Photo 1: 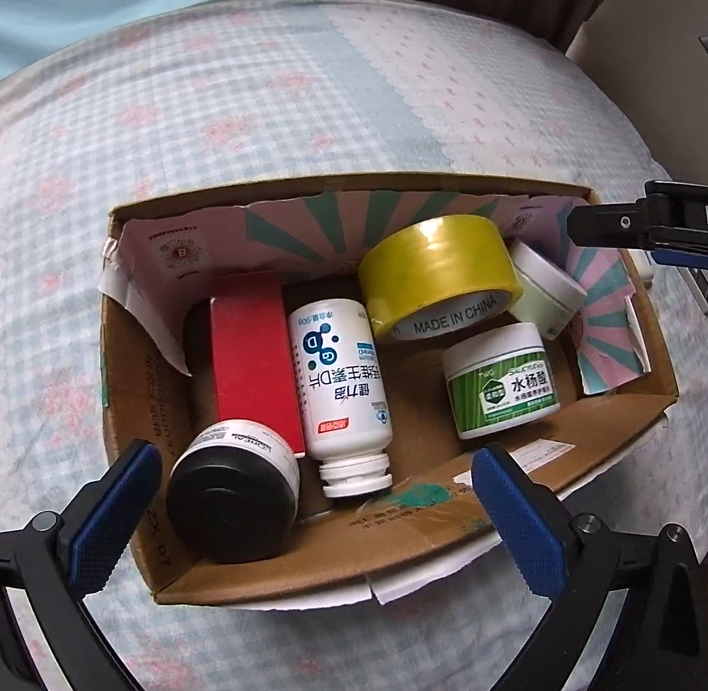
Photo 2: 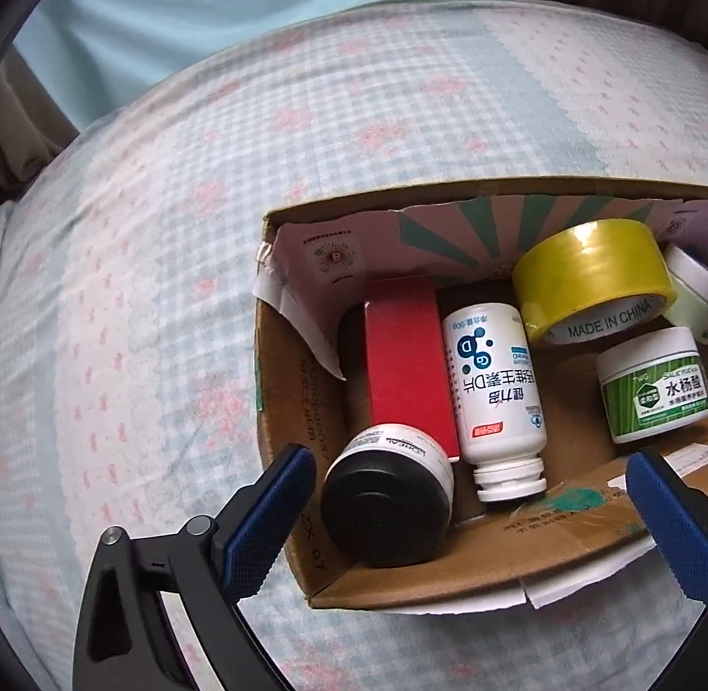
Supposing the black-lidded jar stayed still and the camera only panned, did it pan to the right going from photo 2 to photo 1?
yes
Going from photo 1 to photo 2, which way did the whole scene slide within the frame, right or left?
right
